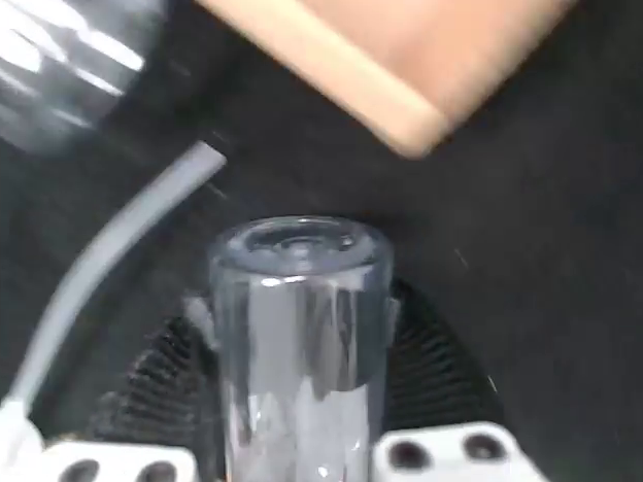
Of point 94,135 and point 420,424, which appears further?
point 94,135

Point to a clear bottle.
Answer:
[299,289]

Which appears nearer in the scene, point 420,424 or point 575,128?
point 420,424

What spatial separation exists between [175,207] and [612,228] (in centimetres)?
12.2

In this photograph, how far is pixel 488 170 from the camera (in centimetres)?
12.6

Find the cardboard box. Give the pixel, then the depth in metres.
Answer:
(404,68), 0.113 metres

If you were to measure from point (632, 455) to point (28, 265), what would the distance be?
0.663ft

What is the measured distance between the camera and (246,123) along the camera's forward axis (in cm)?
11.7

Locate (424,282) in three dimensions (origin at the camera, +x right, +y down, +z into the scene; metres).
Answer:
(0.030, 0.012, 0.136)

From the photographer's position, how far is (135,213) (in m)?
0.12

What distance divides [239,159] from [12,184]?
0.195 ft

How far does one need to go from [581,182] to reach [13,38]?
0.488ft

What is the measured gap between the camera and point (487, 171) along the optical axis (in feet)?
0.41

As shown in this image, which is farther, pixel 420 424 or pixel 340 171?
pixel 340 171

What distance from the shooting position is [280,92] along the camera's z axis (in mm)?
116

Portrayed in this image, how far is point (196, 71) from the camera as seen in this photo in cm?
11.3

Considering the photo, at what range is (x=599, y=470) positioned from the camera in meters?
0.16

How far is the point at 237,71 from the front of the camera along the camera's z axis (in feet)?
0.37

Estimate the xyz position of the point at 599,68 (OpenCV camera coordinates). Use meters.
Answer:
(0.070, -0.044, 0.119)
